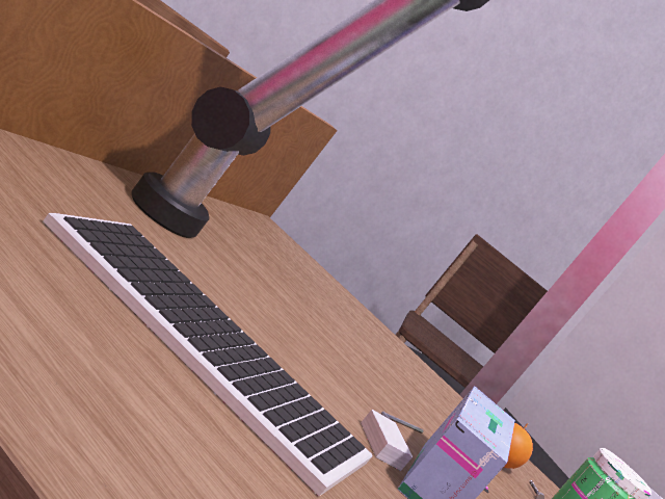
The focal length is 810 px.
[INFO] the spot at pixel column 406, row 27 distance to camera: 94.0 cm.
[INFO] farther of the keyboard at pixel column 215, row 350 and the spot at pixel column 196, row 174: The spot at pixel column 196, row 174.
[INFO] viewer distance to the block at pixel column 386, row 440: 81.9 cm.
